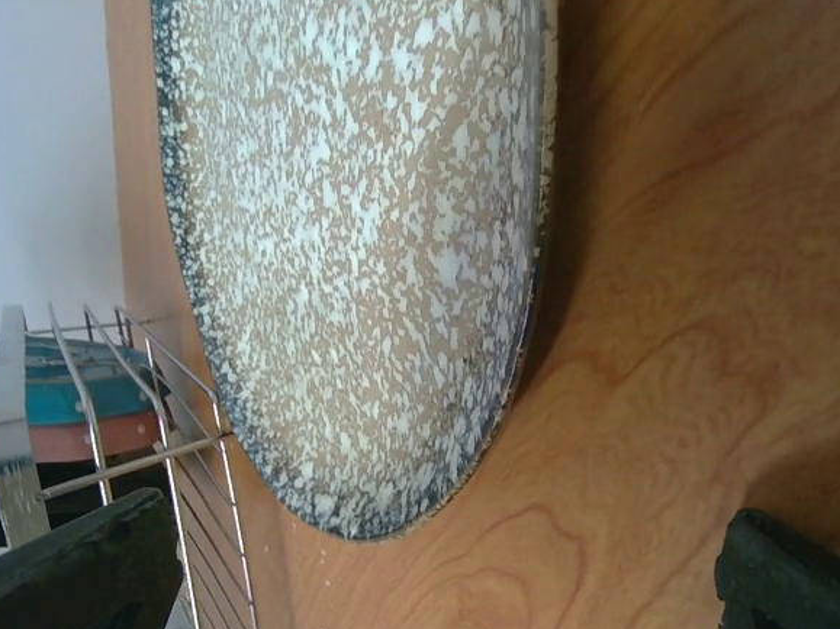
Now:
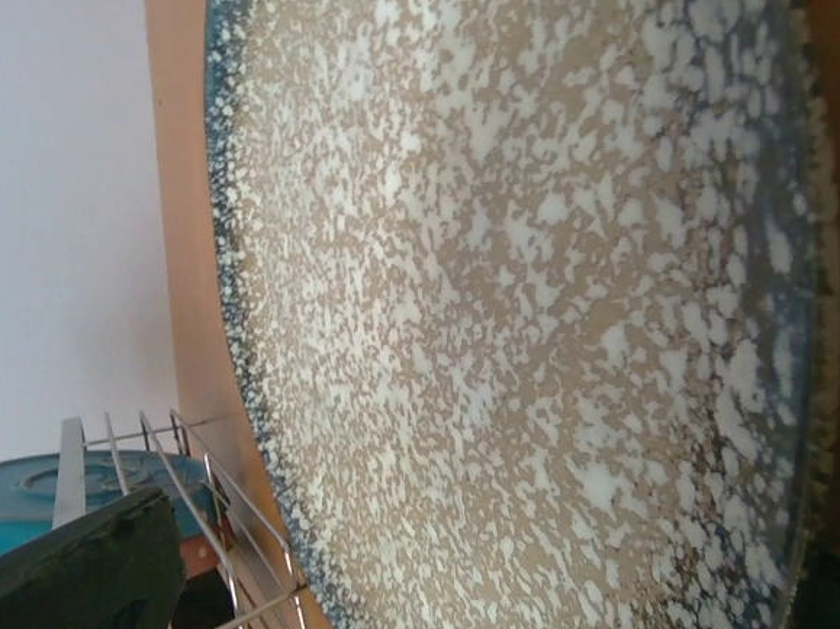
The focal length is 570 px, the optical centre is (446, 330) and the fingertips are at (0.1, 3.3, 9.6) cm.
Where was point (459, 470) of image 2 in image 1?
[354, 288]
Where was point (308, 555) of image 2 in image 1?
[233, 404]
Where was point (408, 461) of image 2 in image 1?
[317, 293]
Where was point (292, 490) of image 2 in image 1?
[222, 349]
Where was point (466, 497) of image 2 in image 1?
[358, 311]
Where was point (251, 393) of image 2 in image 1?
[189, 261]
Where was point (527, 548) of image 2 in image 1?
[400, 341]
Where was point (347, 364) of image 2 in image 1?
[272, 216]
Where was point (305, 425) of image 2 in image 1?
[237, 287]
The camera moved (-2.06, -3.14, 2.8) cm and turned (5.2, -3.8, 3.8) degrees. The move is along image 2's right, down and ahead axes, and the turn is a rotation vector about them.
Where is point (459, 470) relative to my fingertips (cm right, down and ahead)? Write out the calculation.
Same point in image 1: (354, 288)
Lens distortion: small
Without the rotation = (354, 288) rotated by (-5.2, 3.8, -3.8) degrees = (392, 345)
Parallax in y = 345 - 470 = -125 px
Pixels from centre = 345 - 330 = 15 px
Depth = (focal length * move down - pixels from centre * move ahead) / parallax = (570 * (-3.14) - 15 * 2.8) / (-125) = (-1789.8 - 42) / (-125) = -1831.8 / (-125) = 14.7 cm
Right of the camera = (x - centre x) * depth / focal length = (459 - 446) * 14.7 / 570 = 0.3 cm
Down from the camera = (y - centre y) * depth / focal length = (470 - 330) * 14.7 / 570 = 3.6 cm
Offset = (right, down, depth) - fingertips = (0.3, 3.6, 14.7) - (0.1, 3.3, 9.6) = (0.2, 0.3, 5.1) cm
Is that point where the fingertips would close? no
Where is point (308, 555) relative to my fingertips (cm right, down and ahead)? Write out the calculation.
Same point in image 1: (233, 404)
Lens distortion: small
Without the rotation = (233, 404) rotated by (-5.2, 3.8, -3.8) degrees = (279, 468)
Parallax in y = 468 - 555 = -87 px
Pixels from centre = 468 - 330 = 138 px
Depth = (focal length * move down - pixels from centre * move ahead) / parallax = (570 * (-3.14) - 138 * 2.8) / (-87) = (-1789.8 - 386.4) / (-87) = -2176.2 / (-87) = 25.0 cm
Right of the camera = (x - centre x) * depth / focal length = (308 - 446) * 25.0 / 570 = -6.1 cm
Down from the camera = (y - centre y) * depth / focal length = (555 - 330) * 25.0 / 570 = 9.9 cm
Offset = (right, down, depth) - fingertips = (-6.1, 9.9, 25.0) - (0.1, 3.3, 9.6) = (-6.2, 6.6, 15.4) cm
Is that point where the fingertips would close? no
